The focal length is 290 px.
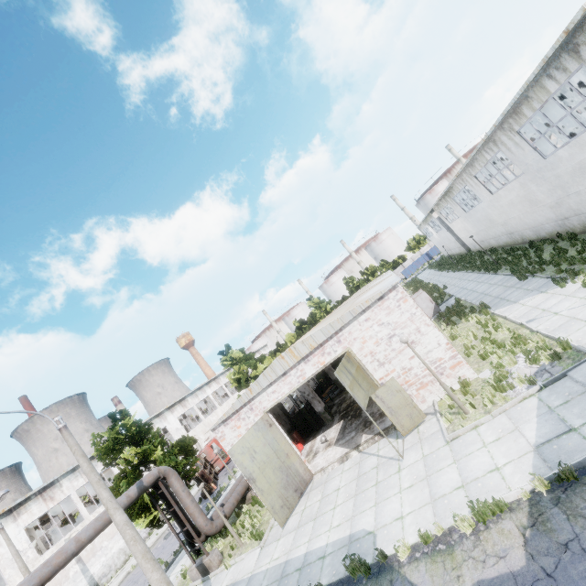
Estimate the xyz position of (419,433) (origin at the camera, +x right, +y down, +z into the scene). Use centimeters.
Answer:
(495, 549, 1145)

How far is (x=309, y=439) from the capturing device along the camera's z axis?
19922 millimetres

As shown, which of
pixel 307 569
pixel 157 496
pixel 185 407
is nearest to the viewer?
pixel 307 569

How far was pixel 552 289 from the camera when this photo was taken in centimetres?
1398

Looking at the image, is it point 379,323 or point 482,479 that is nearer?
point 482,479

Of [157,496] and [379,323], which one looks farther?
[157,496]

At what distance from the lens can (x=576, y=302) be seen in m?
11.6

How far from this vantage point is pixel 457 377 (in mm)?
12266

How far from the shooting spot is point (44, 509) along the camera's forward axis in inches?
981

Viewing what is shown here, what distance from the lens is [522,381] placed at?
9.54 meters

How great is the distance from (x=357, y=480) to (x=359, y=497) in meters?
1.08

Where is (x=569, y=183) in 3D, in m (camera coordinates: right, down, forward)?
(14.35, -5.67, 15.18)

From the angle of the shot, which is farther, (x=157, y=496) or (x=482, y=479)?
(x=157, y=496)

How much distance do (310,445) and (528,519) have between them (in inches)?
559

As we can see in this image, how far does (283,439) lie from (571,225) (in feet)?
68.5

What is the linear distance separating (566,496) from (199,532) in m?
16.0

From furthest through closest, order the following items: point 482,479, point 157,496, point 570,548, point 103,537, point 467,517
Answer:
point 103,537 → point 157,496 → point 482,479 → point 467,517 → point 570,548

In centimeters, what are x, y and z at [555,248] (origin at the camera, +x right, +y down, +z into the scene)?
(1585, -268, 1770)

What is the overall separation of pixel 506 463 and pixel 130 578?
28.3 m

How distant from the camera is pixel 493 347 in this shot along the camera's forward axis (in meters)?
12.1

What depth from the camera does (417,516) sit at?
316 inches

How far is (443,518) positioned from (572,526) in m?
2.83

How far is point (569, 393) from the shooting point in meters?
8.02
